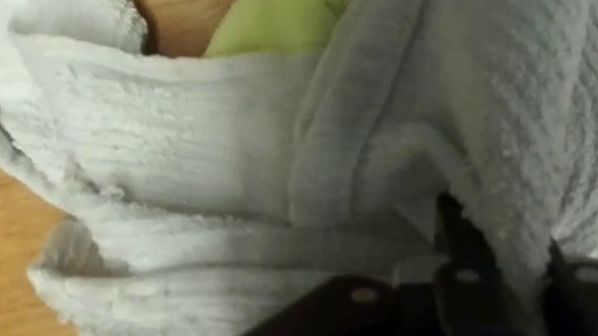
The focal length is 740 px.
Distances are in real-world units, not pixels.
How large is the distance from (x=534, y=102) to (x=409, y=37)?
0.040 m

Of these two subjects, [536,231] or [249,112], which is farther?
[249,112]

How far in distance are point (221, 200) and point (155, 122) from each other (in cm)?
3.1

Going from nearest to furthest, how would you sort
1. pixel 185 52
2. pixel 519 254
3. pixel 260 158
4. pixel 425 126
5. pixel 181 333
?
pixel 519 254
pixel 425 126
pixel 181 333
pixel 260 158
pixel 185 52

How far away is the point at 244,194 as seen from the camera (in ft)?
0.713

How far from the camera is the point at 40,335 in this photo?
12.19 inches

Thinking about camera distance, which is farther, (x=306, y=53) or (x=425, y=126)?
(x=306, y=53)

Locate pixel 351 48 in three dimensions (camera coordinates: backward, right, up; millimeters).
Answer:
(-179, 13, 29)

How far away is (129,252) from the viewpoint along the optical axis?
0.209 metres

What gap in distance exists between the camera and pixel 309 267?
18.4 centimetres

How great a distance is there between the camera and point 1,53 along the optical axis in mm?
257

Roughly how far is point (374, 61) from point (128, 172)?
87 mm

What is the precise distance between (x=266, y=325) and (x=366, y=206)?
7.2 cm

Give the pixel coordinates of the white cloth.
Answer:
(188, 131)

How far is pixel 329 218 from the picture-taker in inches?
7.31

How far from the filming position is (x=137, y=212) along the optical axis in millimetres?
211

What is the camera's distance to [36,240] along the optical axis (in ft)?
0.965

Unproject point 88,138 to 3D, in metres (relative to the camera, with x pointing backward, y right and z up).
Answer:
(-0.225, -0.062, 0.009)
